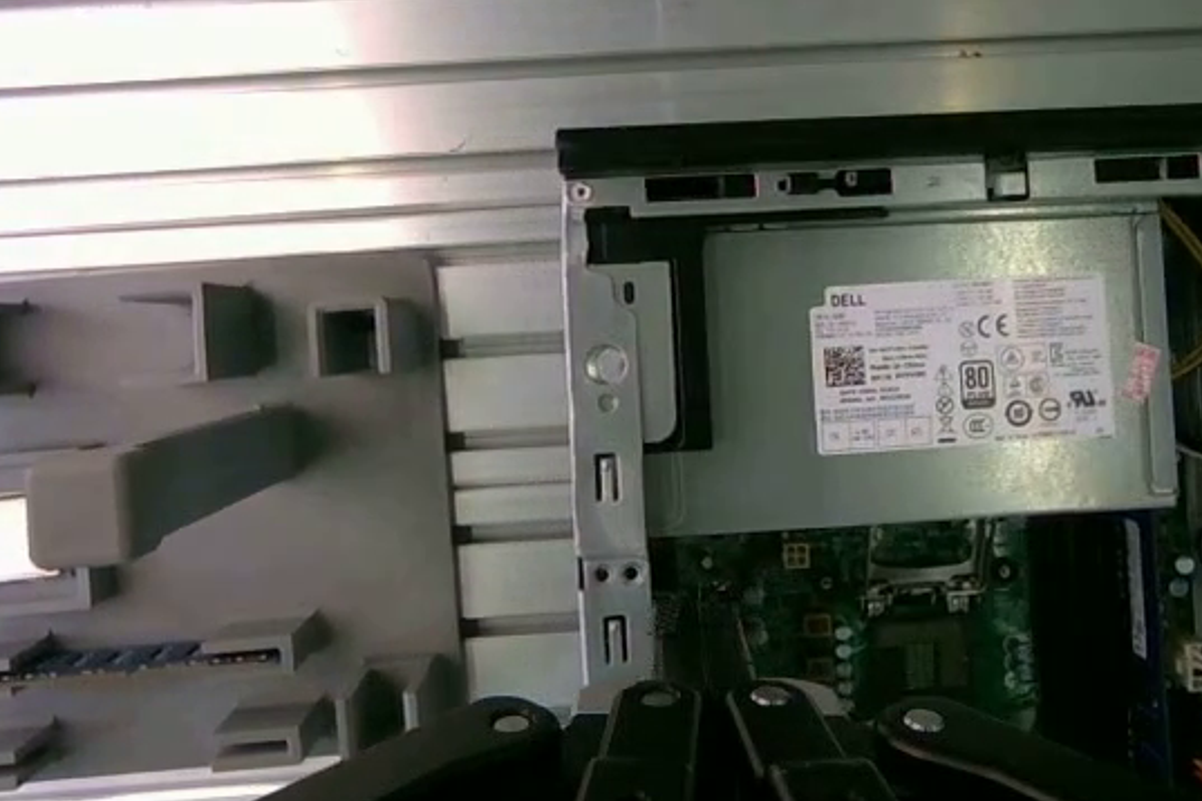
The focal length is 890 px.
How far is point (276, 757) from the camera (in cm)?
34.4
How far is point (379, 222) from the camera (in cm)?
38.2
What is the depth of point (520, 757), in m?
0.098
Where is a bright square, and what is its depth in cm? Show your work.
Location: (1, 533)
Edges: (2, 495), (20, 581)
Apparent size = sqrt((20 - 2)**2 + (581 - 495)**2) = 88 px
Real size ~ 3.5 cm
Depth = focal length * real size / apparent size = 890 * 3.5 / 88 = 35.4 cm
